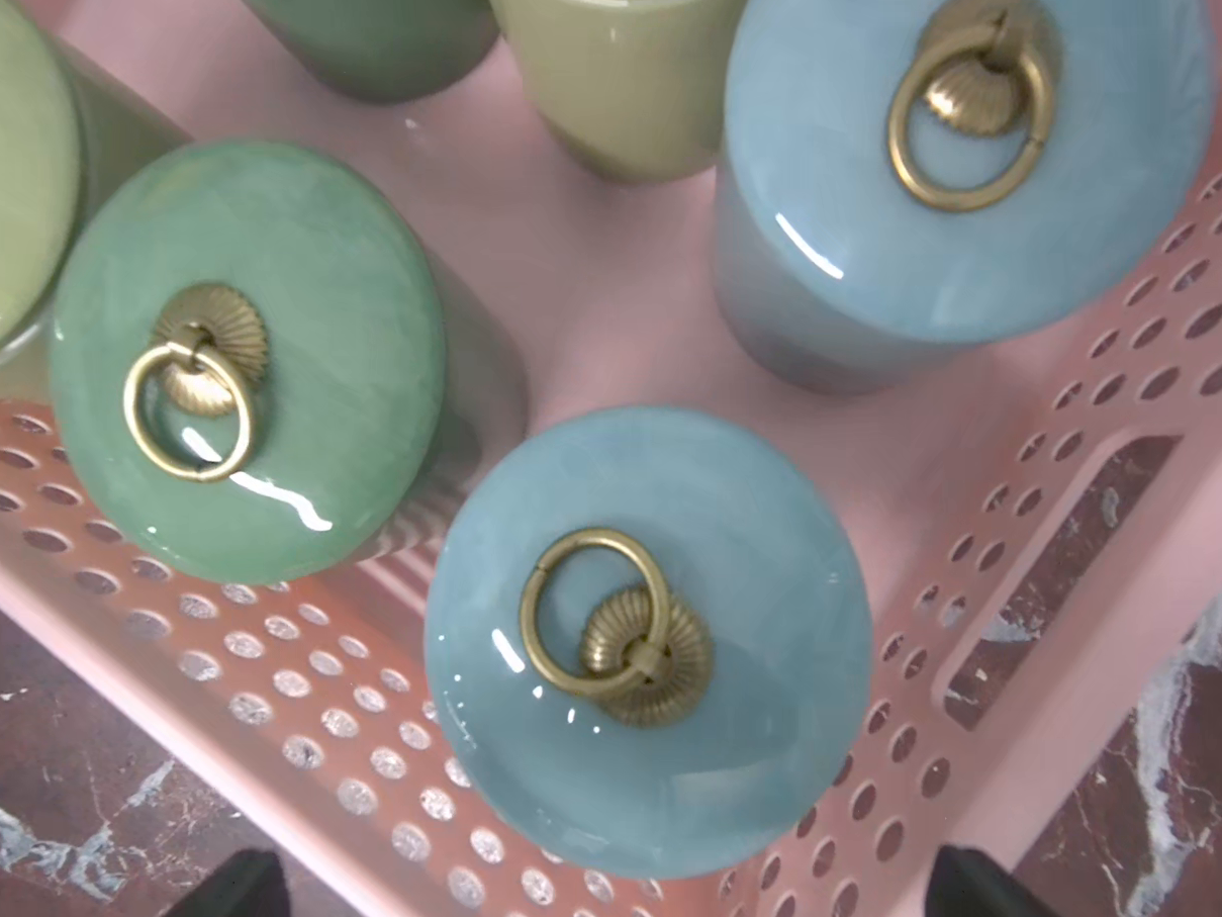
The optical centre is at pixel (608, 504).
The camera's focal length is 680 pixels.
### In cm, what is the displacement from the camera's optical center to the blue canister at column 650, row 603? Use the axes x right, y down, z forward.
(0.8, 1.6, 11.1)

